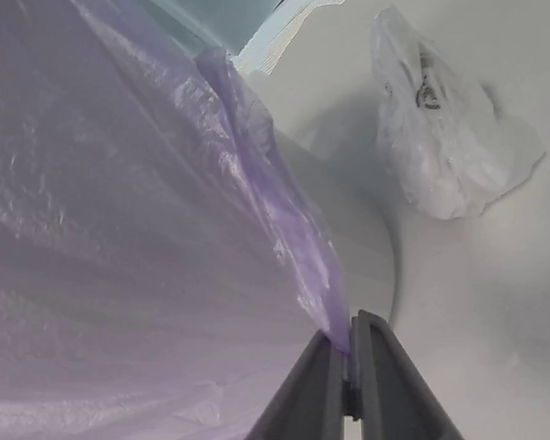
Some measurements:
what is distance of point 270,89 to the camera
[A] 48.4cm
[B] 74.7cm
A
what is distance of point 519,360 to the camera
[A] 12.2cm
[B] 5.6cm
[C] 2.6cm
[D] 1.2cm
A
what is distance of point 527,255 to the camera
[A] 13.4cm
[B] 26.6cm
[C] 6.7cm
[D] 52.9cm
A
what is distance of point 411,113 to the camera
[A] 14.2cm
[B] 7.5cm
A
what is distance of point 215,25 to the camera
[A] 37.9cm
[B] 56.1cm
B
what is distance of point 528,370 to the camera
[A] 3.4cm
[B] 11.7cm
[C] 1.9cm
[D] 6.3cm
B
